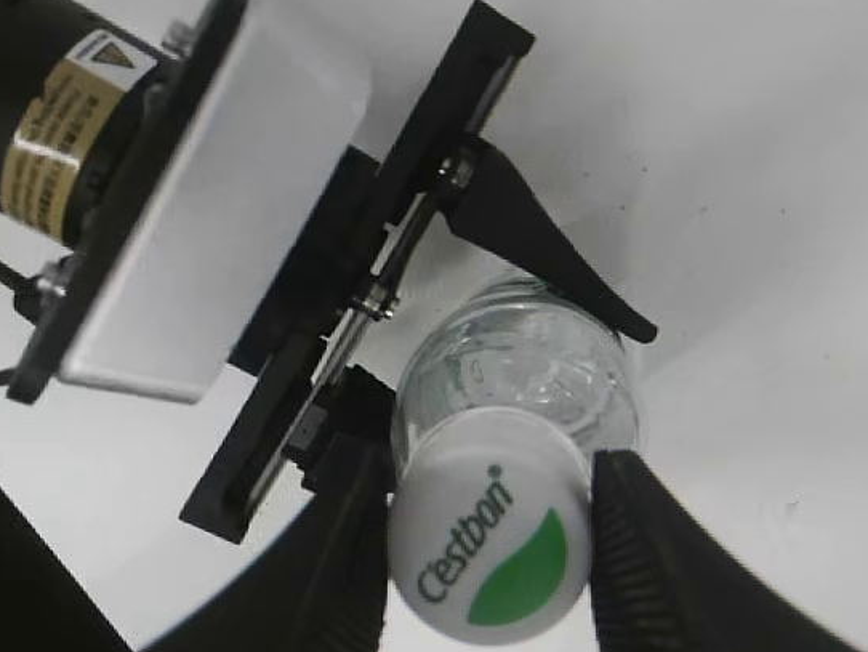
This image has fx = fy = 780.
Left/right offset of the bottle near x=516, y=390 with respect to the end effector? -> Right 0.6cm.
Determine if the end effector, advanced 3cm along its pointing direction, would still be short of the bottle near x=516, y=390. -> Yes.
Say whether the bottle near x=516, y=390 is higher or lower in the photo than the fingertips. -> Higher.
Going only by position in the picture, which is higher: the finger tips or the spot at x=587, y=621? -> The finger tips.
